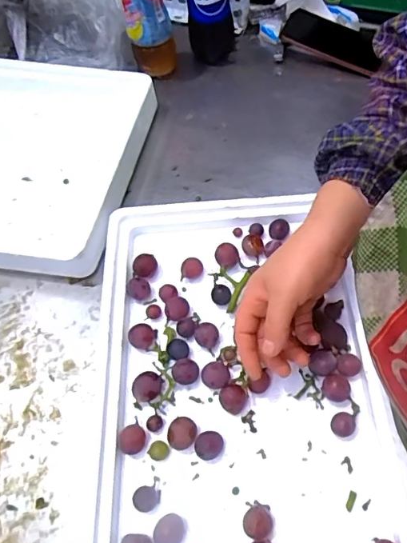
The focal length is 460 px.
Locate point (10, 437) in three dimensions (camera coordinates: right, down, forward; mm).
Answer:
(-177, 157, 469)

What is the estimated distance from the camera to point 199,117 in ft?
2.150

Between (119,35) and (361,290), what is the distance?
1.955 ft

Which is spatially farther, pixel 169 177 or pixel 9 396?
pixel 169 177

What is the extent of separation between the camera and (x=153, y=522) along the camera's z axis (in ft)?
1.326

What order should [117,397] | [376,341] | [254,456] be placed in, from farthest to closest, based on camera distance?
[117,397] → [254,456] → [376,341]

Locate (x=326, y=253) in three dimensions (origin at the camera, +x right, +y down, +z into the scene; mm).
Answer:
(104, -15, 365)

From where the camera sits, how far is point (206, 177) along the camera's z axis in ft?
1.990

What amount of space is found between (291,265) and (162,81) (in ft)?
1.470

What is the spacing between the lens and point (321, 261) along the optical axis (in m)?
0.365

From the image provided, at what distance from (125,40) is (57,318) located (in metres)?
0.447

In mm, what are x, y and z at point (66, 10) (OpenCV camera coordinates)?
(-212, -421, 768)

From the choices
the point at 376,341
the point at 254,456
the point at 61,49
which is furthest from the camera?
the point at 61,49

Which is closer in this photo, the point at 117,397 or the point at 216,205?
the point at 117,397

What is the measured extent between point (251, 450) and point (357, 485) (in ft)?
0.324

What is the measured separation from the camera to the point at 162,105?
0.665 m

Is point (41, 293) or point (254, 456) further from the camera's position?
point (41, 293)

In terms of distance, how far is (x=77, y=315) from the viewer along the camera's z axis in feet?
1.731

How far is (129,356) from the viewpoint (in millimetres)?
473

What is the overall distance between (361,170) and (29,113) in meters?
0.488

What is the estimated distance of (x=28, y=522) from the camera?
0.427 m

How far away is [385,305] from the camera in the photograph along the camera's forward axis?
28.8 cm

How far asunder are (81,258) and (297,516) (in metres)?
0.331
